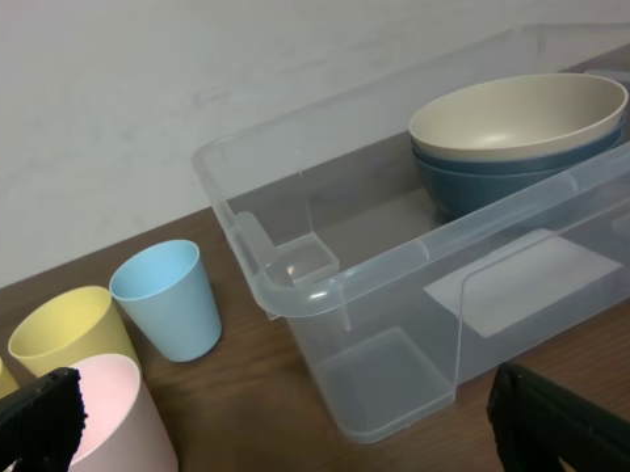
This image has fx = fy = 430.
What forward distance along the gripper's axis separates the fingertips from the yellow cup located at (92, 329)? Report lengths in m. 0.168 meters
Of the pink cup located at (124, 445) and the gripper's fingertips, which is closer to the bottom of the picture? the pink cup located at (124, 445)
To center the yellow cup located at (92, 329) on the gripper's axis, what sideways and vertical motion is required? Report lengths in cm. 13.0 centimeters left / 11.8 centimeters down
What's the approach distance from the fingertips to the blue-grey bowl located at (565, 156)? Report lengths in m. 0.230 meters
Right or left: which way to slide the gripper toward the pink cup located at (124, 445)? left
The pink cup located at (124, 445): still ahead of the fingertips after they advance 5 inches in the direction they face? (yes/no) no
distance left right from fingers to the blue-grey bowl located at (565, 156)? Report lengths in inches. 8.2 inches right
